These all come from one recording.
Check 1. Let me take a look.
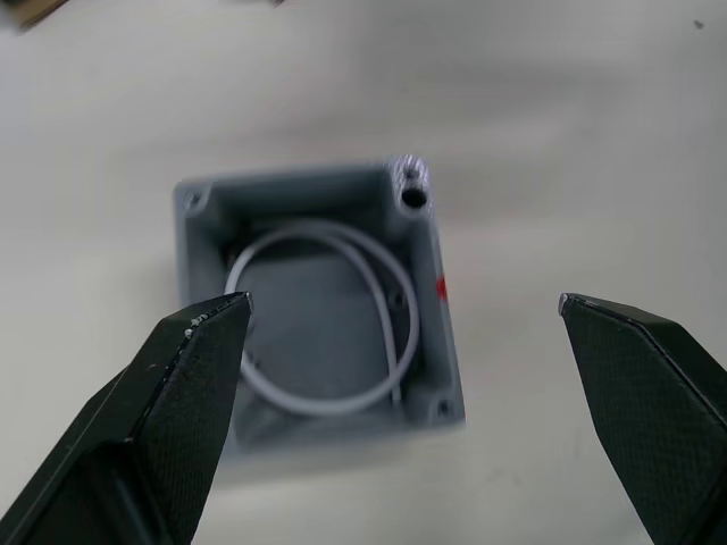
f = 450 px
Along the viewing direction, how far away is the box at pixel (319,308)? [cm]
16.0
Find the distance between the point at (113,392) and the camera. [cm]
6.1
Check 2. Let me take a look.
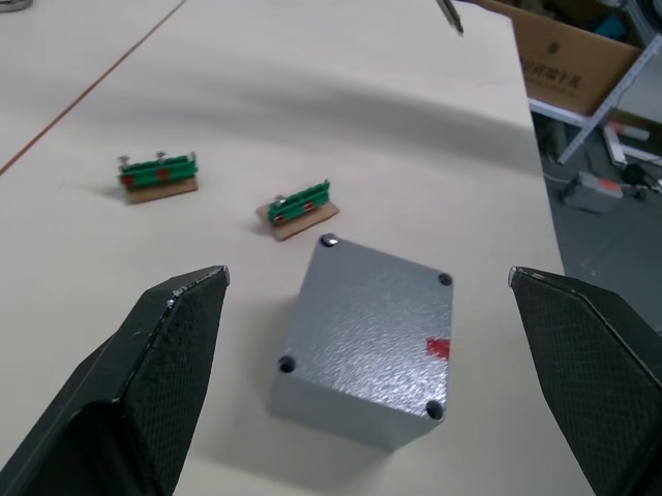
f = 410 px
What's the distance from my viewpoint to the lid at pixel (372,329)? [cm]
17.8
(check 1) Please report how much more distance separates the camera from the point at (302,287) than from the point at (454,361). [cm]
3.1
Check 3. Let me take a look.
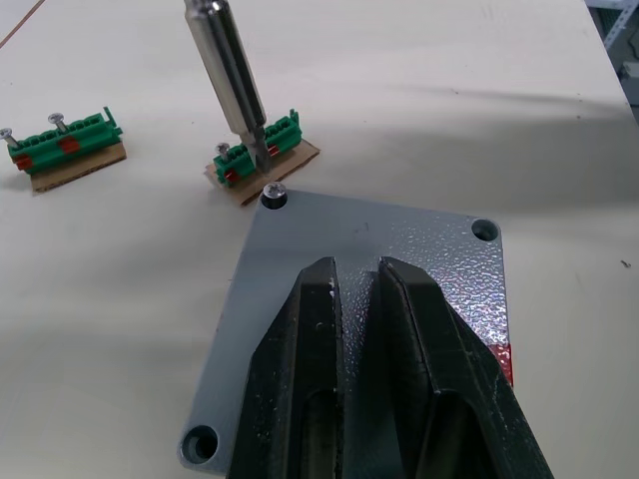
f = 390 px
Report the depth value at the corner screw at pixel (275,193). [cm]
11.2
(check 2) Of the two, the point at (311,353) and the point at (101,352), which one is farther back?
point at (311,353)
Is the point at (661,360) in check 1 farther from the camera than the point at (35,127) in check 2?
nope
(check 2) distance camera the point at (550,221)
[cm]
34.0
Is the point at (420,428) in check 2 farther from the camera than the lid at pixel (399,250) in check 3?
yep
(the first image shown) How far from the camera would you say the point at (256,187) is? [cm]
13.5
